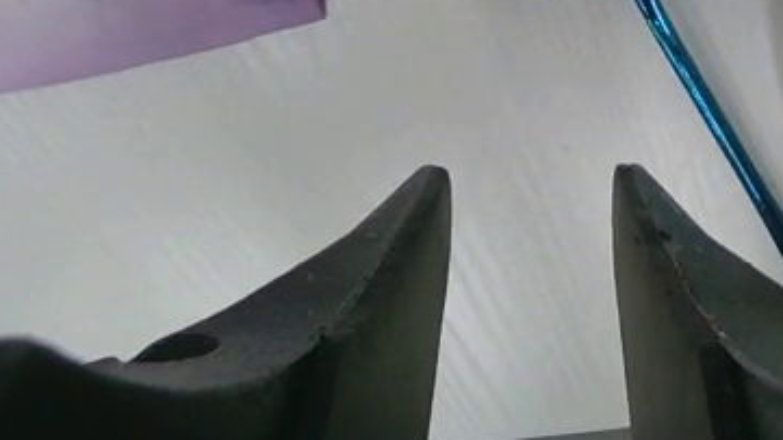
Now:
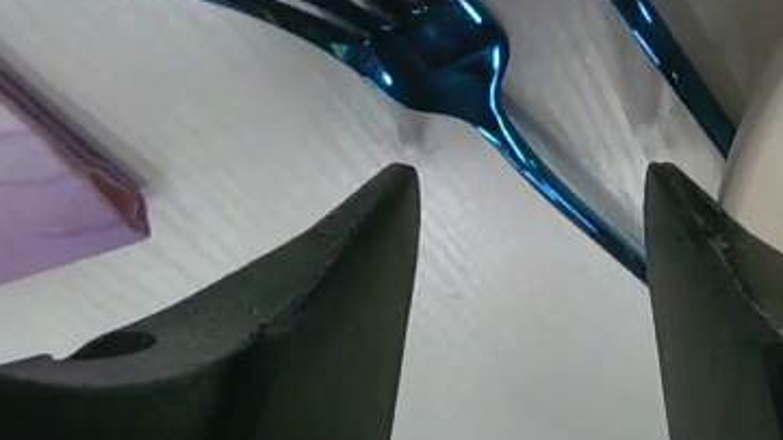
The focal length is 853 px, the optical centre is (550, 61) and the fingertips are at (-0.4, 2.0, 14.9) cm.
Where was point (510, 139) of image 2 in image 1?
out of view
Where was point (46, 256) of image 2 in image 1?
[233, 27]
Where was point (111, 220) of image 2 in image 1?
out of view
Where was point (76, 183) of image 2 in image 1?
out of view
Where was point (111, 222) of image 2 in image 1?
out of view
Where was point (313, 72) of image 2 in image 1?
out of view
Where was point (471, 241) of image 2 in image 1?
[590, 87]
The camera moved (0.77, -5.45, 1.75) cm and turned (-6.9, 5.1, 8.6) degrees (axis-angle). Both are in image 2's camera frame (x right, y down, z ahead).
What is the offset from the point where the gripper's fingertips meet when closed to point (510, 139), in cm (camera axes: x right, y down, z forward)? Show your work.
Match in image 1: out of view, so can't triangulate
Depth ≈ 14.8 cm
Right of the camera = (x − centre x) × depth ÷ focal length = (510 − 550) × 14.8 ÷ 853 = -0.7 cm
Down from the camera = (y − centre y) × depth ÷ focal length = (139 − 61) × 14.8 ÷ 853 = 1.4 cm
From the fingertips = (right, down, depth) − fingertips = (-0.7, 1.4, 14.8) − (-0.4, 2.0, 14.9) = (-0.3, -0.6, -0.1) cm
Between the fingers? yes
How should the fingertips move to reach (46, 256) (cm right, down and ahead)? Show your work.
Match in image 1: (233, 27)
Lens distortion: small
With the camera's turn undone = (233, 27) rotated by (6.9, -5.1, -8.6) degrees = (131, -24)
Disparity in y = -24 − 256 = -280 px
Pixels from centre = -24 − 61 = -85 px
Depth = (focal length × move down − pixels from centre × move ahead) ÷ disparity = (853 × (-5.45) − (-85) × 1.75) ÷ (-280) = (-4648.85 − (-148.75)) ÷ (-280) = -4500.1 ÷ (-280) = 16.1 cm
Right of the camera = (x − centre x) × depth ÷ focal length = (46 − 550) × 16.1 ÷ 853 = -9.5 cm
Down from the camera = (y − centre y) × depth ÷ focal length = (256 − 61) × 16.1 ÷ 853 = 3.7 cm
From the fingertips = (right, down, depth) − fingertips = (-9.5, 3.7, 16.1) − (-0.4, 2.0, 14.9) = (-9.1, 1.7, 1.2) cm
Between the fingers? no
